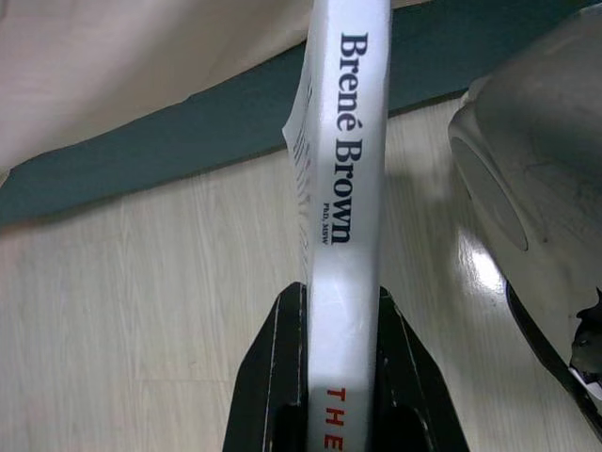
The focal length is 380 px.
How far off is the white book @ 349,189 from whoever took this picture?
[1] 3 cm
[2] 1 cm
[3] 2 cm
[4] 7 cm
[4] 7 cm
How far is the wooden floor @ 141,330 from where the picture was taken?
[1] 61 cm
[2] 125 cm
[1] 61 cm
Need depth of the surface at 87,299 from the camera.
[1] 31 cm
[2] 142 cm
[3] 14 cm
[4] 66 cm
[4] 66 cm
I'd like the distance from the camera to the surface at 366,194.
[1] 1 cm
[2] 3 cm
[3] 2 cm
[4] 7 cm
[4] 7 cm
